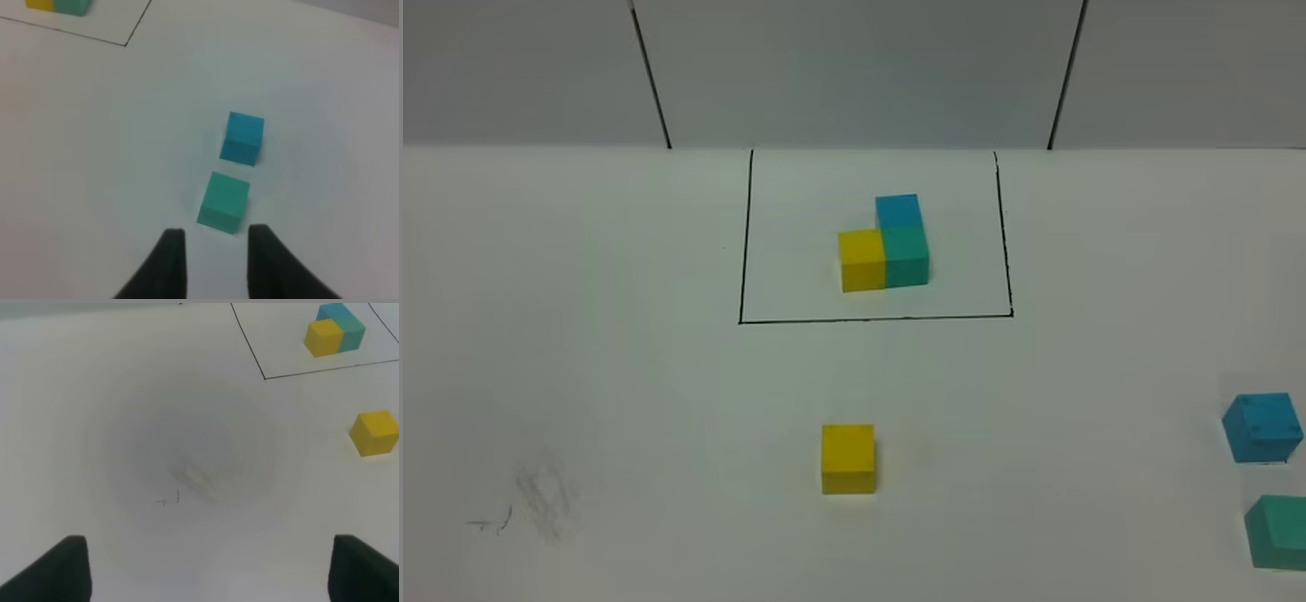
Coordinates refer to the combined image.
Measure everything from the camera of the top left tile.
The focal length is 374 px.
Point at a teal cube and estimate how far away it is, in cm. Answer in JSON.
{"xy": [223, 202], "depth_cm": 35.8}
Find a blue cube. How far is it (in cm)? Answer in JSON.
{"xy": [243, 139], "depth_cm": 40.5}
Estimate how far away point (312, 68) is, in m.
0.559
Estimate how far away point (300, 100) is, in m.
0.512
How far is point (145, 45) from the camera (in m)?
0.543
